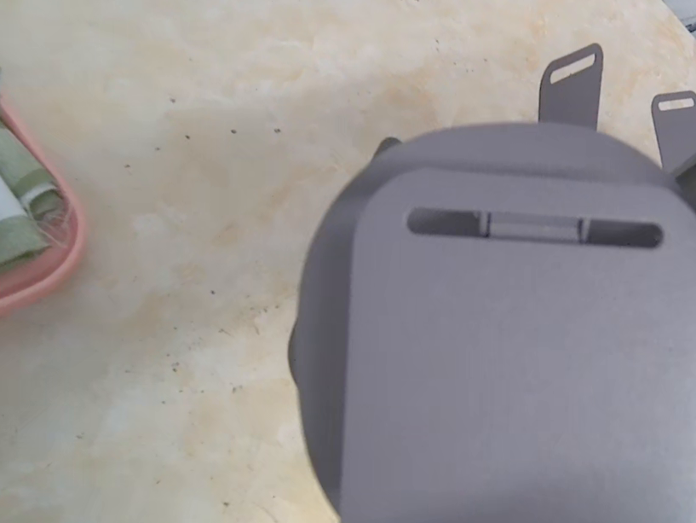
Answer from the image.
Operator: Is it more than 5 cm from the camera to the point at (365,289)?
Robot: Yep.
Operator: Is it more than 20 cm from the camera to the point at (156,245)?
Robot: Yep.
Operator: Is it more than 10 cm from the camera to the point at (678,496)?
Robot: Nope.
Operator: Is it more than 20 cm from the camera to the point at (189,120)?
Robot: Yep.
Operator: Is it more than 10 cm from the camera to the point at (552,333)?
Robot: Nope.
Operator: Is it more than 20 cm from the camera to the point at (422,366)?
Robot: Nope.
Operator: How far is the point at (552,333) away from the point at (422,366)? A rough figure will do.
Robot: About 2 cm.
